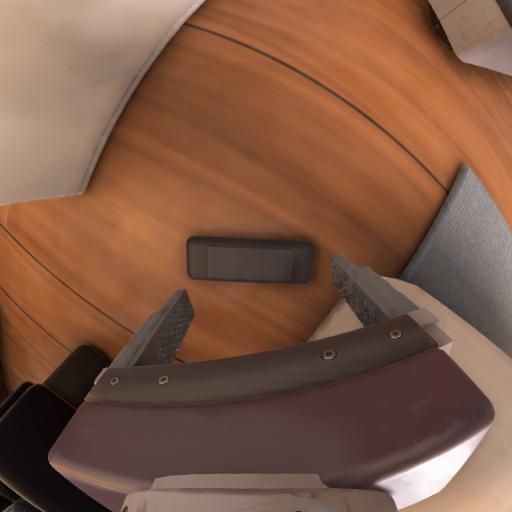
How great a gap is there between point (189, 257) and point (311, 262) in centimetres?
13.0

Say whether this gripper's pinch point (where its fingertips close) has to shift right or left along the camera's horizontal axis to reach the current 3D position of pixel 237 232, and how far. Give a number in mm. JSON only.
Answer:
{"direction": "left", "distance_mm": 23}

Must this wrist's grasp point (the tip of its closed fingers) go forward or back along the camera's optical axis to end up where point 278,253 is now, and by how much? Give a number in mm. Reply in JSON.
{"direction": "forward", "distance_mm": 67}

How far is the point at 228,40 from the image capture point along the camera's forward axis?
0.679 ft

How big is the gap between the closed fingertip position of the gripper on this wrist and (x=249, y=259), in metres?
0.072

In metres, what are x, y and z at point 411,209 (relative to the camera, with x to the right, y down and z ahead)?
(0.189, -0.056, 0.256)

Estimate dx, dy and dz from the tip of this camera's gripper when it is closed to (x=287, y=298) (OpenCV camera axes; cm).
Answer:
(3.4, 2.6, 10.3)

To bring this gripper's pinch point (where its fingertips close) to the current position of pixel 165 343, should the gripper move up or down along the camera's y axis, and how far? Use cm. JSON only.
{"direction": "down", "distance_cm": 2.7}

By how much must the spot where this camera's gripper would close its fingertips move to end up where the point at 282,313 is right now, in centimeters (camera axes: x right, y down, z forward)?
(2.9, 4.6, 10.8)

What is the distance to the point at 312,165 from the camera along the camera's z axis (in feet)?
0.810

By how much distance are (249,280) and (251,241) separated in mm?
42

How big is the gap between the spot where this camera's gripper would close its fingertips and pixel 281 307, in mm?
116

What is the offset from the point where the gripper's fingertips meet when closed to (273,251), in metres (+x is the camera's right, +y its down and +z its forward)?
(0.015, -0.028, 0.066)

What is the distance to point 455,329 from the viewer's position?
0.401 ft

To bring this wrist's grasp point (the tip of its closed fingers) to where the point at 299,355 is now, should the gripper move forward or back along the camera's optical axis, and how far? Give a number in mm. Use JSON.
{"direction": "back", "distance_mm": 118}

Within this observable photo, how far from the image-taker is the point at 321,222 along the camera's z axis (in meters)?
0.263

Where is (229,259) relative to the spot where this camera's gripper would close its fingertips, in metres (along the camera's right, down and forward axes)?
(-0.030, -0.020, 0.069)

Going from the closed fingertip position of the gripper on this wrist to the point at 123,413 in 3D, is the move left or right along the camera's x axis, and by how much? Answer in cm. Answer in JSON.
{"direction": "left", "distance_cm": 4.0}

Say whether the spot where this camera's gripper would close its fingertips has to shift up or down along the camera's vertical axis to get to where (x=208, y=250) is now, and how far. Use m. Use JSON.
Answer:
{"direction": "up", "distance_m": 0.029}

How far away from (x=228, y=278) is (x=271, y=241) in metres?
0.060
